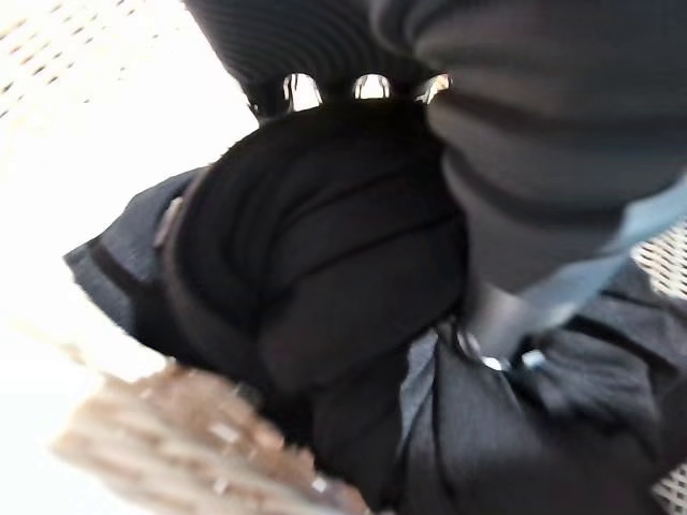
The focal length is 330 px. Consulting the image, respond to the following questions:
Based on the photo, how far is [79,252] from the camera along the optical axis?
101mm

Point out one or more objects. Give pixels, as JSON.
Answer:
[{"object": "black garment", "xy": [321, 289]}]

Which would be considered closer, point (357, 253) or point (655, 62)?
point (655, 62)

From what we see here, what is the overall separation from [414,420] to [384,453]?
0.012 m

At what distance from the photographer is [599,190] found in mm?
51

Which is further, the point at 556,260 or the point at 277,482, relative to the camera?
the point at 277,482

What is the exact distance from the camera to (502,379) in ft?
0.322

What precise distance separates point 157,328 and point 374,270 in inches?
2.60

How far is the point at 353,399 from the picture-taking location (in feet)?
0.308

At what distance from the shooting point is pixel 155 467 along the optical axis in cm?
11.8

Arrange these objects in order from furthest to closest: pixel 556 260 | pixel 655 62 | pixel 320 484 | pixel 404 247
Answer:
pixel 320 484, pixel 404 247, pixel 556 260, pixel 655 62

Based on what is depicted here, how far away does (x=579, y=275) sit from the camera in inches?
2.49

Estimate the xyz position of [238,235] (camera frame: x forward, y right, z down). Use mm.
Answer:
(93, -31, -12)

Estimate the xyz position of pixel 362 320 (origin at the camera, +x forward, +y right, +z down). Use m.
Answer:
(0.088, 0.003, 0.011)

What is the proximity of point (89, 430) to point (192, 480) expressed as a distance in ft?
0.141

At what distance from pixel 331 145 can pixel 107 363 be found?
0.433 ft

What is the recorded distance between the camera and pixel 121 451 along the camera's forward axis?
12.0 centimetres

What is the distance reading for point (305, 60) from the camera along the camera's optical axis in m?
0.069
